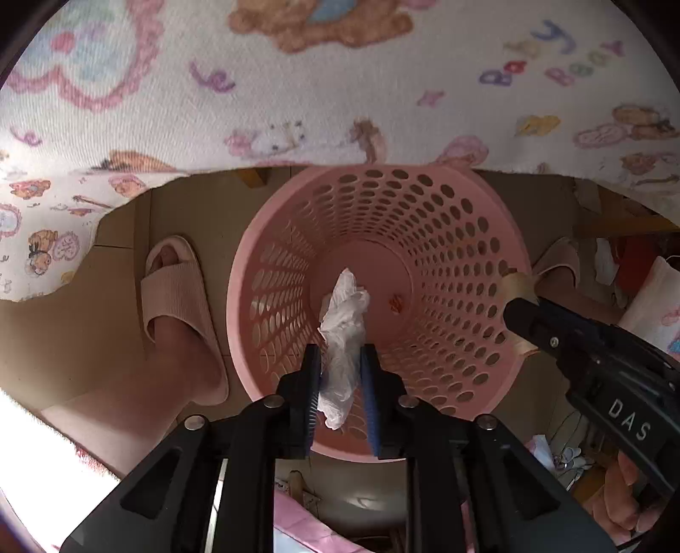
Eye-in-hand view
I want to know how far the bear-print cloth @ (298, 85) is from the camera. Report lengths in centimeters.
4.1
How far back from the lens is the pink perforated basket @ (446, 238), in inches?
10.2
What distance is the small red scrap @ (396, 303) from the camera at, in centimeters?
38.8
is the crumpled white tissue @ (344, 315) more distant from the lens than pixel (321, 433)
nope
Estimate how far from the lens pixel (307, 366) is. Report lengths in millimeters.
103
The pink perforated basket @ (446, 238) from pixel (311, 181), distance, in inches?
6.5
